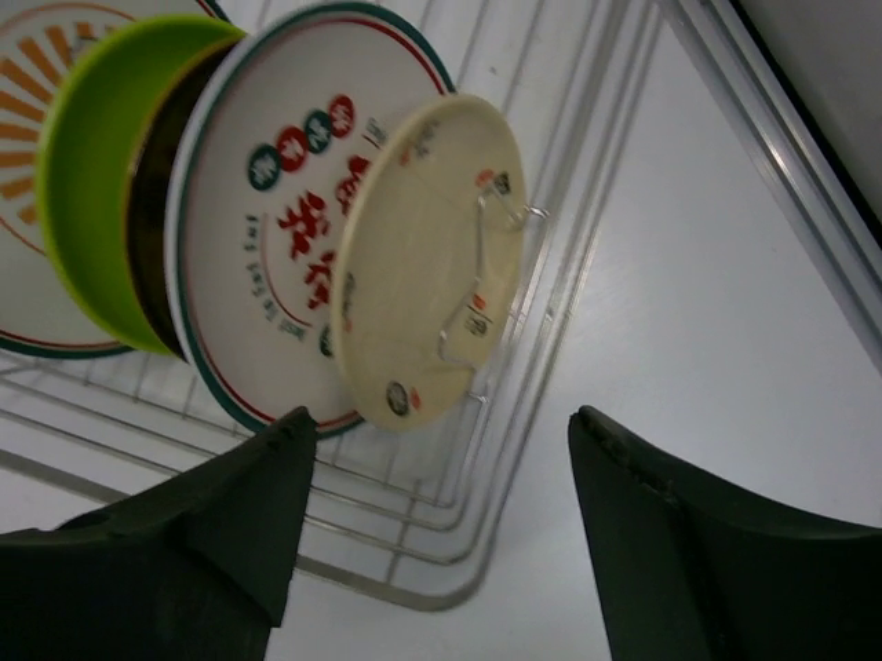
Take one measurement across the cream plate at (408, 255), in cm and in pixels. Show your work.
Actual size ≈ 14.1 cm
Opposite edges: (383, 428), (475, 97)
Size in the image = √((475 − 383)² + (428 − 97)²) = 344 px
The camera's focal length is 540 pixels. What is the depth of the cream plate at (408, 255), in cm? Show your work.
Depth = focal length × actual size / size in the image = 540 × 14.1 / 344 = 22.1 cm
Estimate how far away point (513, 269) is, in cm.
30.6
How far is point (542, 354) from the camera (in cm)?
31.3
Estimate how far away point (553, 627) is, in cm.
30.7
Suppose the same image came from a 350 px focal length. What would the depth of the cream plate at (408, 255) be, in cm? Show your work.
Depth = focal length × actual size / size in the image = 350 × 14.1 / 344 = 14.3 cm
